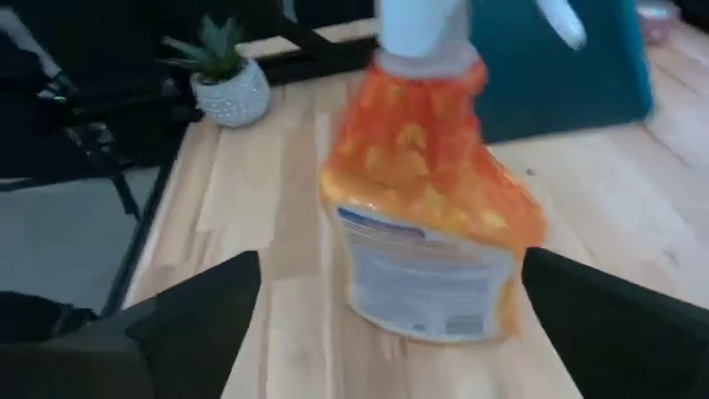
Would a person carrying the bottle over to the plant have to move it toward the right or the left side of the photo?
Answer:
left
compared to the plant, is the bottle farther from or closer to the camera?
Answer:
closer
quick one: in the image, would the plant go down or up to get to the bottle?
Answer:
down
